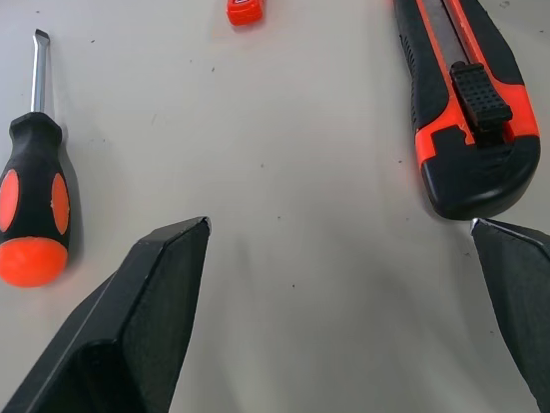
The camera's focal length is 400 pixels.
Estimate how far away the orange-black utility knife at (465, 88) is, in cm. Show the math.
Real size ~ 3.5 cm
Edge pixels: (413, 97), (522, 80)
Size in the image = sqrt((522 - 413)**2 + (97 - 80)**2) = 110 px
Depth = focal length * real size / size in the image = 400 * 3.5 / 110 = 12.7 cm
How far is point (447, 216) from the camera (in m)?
0.12
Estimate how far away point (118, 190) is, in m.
0.16
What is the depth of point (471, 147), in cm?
12.1
